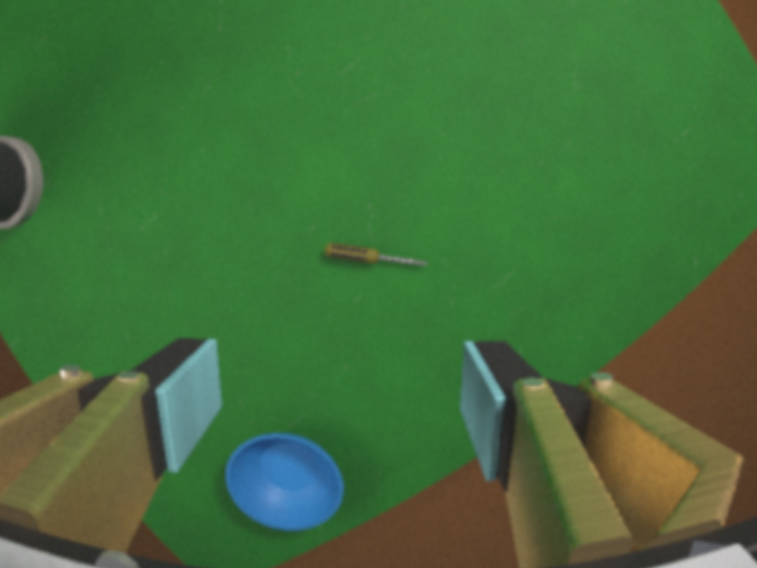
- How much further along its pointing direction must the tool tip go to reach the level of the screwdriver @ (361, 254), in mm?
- About 278 mm
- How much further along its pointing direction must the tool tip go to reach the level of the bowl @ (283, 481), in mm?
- About 285 mm
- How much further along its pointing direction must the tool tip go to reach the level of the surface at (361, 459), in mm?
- About 288 mm
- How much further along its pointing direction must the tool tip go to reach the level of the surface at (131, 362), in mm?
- About 290 mm
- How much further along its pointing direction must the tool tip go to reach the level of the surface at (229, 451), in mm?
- About 289 mm
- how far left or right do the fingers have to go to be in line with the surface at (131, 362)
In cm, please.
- Left by 21.8 cm
